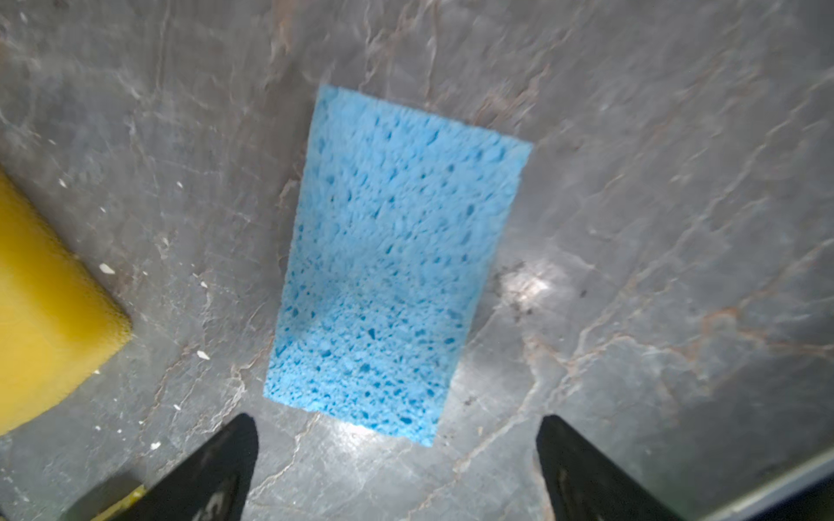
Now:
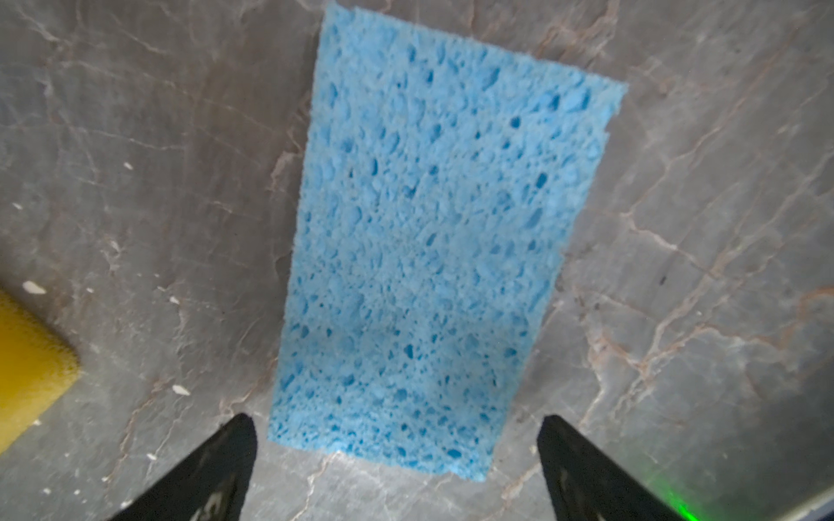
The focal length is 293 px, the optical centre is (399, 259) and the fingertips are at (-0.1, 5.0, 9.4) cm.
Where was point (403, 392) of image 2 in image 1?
[367, 366]
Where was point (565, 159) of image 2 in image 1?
[487, 195]
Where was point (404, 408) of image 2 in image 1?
[367, 379]
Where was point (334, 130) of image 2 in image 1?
[321, 168]
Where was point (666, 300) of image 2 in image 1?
[587, 310]
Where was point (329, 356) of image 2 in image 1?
[312, 333]
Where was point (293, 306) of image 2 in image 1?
[287, 292]
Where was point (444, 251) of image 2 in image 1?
[398, 259]
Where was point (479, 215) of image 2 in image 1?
[425, 234]
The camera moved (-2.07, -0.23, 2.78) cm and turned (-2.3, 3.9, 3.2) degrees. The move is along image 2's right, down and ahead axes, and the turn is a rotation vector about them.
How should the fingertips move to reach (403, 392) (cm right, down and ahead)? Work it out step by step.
In image 1: (367, 366)
Lens distortion: small
With the camera's turn undone = (367, 366) rotated by (2.3, -3.9, -3.2) degrees = (353, 356)
Shift in x = 353 - 403 = -50 px
Pixels from centre = 353 - 399 = -46 px
Depth = (focal length * move right - pixels from centre * move ahead) / shift = (293 * (-2.07) - (-46) * 2.78) / (-50) = (-606.51 - (-127.88)) / (-50) = -478.63 / (-50) = 9.6 cm
Right of the camera ~ 0.1 cm
Down from the camera ~ 4.1 cm
Offset = (right, down, depth) - fingertips = (0.1, 4.1, 9.6) - (-0.1, 5.0, 9.4) = (0.2, -0.9, 0.2) cm
Would the fingertips close on that exact spot? maybe
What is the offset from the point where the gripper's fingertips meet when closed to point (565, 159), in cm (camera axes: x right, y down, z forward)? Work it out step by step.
In image 1: (487, 195)
Lens distortion: small
With the camera's turn undone = (487, 195) rotated by (2.3, -3.9, -3.2) degrees = (462, 180)
Shift in x = 462 - 565 = -103 px
Pixels from centre = 462 - 399 = 63 px
Depth = (focal length * move right - pixels from centre * move ahead) / shift = (293 * (-2.07) - 63 * 2.78) / (-103) = (-606.51 - 175.14) / (-103) = -781.65 / (-103) = 7.6 cm
Right of the camera = (x - centre x) * depth / focal length = (565 - 399) * 7.6 / 293 = 4.3 cm
Down from the camera = (y - centre y) * depth / focal length = (159 - 259) * 7.6 / 293 = -2.6 cm
Offset = (right, down, depth) - fingertips = (4.3, -2.6, 7.6) - (-0.1, 5.0, 9.4) = (4.4, -7.6, -1.8) cm
Would the fingertips close on that exact spot? no
